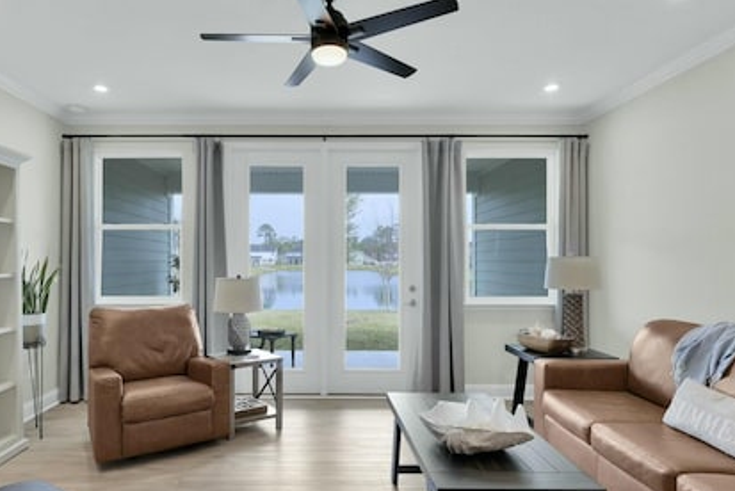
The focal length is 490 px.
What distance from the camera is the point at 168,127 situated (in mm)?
4545

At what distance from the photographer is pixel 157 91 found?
3921mm

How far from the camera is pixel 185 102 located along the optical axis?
420 cm

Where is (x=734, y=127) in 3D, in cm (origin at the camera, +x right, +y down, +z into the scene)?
(222, -72, 324)

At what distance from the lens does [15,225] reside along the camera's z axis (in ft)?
10.2

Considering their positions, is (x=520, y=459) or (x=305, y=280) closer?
(x=520, y=459)

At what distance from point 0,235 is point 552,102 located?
456 cm

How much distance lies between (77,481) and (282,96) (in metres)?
3.18

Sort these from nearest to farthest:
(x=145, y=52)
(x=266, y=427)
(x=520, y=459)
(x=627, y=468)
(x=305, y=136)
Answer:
(x=520, y=459) → (x=627, y=468) → (x=145, y=52) → (x=266, y=427) → (x=305, y=136)

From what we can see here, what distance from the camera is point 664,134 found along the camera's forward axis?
3848 mm

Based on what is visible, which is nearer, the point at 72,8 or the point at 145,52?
the point at 72,8

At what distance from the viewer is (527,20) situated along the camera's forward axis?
9.74 ft

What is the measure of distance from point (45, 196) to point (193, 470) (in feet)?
9.28

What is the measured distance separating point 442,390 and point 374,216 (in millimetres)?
1755

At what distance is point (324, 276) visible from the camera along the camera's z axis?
15.5 ft

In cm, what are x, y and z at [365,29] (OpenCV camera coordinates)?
(-2, -99, 226)

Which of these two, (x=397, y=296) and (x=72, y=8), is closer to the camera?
(x=72, y=8)

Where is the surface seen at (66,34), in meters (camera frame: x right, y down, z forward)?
(-1.87, -1.31, 2.87)

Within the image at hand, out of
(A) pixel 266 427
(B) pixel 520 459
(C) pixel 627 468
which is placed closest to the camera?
(B) pixel 520 459

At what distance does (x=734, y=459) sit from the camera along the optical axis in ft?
7.47

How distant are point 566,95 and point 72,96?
4.24 meters

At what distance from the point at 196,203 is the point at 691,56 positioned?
398 centimetres

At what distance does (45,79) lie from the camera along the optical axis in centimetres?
356
